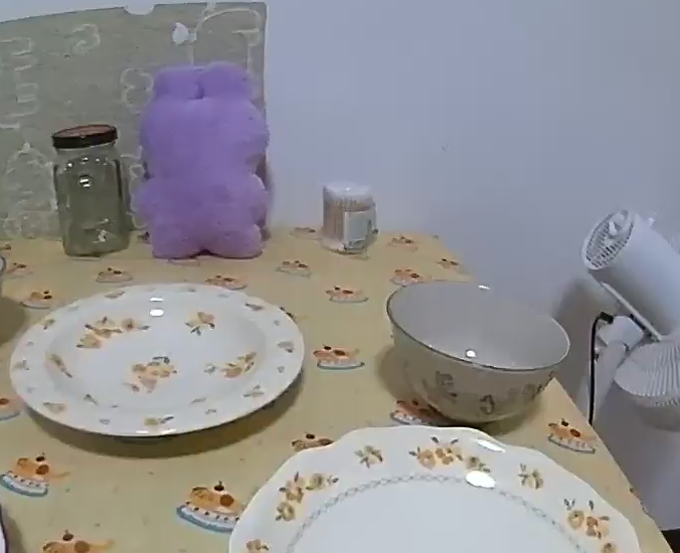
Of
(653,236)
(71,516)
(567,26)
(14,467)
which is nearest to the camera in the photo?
(71,516)

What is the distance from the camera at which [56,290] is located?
1.846 ft

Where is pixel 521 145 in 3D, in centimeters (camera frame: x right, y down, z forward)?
(24.3, -18.2, 79.3)

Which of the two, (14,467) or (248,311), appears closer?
(14,467)

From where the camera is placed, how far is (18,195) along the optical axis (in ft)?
2.27

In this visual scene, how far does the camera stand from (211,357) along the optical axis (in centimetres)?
45.3

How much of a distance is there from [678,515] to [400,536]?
3.988 ft

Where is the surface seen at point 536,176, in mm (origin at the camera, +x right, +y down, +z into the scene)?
(268, -145, 812)

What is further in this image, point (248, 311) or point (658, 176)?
point (658, 176)

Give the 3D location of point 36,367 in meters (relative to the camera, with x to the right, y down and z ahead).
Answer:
(-0.203, 0.056, 0.378)

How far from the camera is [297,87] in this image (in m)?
0.72

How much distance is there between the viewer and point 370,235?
28.41 inches

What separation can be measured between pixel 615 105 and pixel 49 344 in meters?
0.77

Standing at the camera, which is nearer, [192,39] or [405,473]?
[405,473]

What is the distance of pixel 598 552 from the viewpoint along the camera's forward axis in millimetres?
285

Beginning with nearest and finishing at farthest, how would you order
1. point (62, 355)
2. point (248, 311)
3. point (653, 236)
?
point (62, 355) < point (248, 311) < point (653, 236)

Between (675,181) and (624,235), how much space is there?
274 millimetres

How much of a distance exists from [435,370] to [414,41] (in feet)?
1.61

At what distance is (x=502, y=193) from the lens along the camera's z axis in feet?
2.67

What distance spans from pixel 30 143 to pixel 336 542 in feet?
2.00

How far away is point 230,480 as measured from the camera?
1.114 feet

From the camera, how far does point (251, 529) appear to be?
26.4 centimetres

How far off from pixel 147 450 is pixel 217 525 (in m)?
0.08
